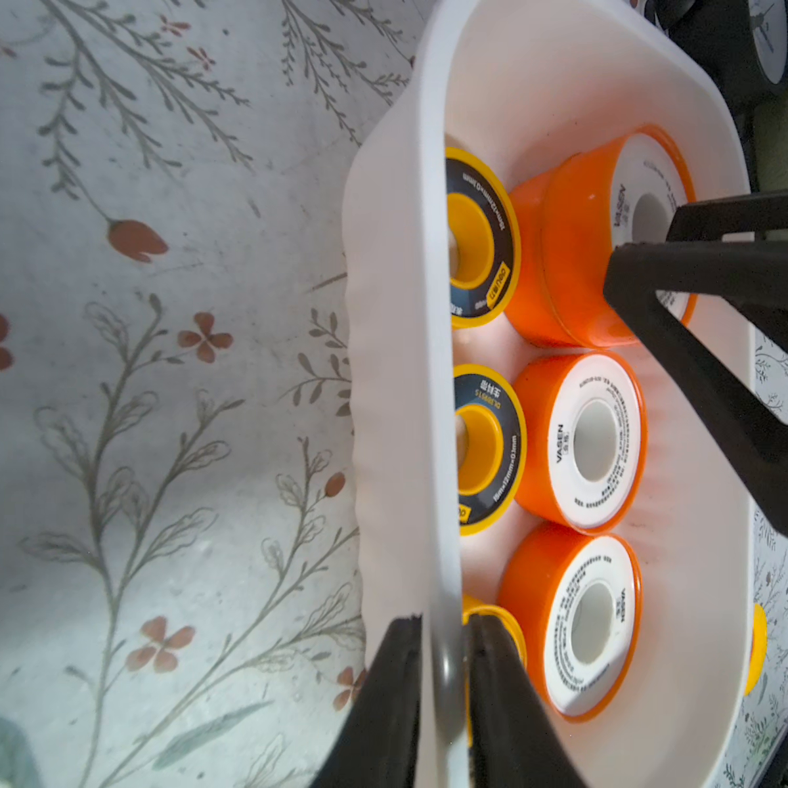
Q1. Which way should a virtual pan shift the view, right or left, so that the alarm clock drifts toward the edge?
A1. Left

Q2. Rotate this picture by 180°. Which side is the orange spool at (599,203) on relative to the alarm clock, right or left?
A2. Right

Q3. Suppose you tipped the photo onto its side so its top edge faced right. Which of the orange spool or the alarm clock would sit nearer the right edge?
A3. The alarm clock

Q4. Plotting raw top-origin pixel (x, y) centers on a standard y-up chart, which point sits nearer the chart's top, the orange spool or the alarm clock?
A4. The orange spool

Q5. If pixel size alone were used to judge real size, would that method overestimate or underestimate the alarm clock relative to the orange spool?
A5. Underestimate

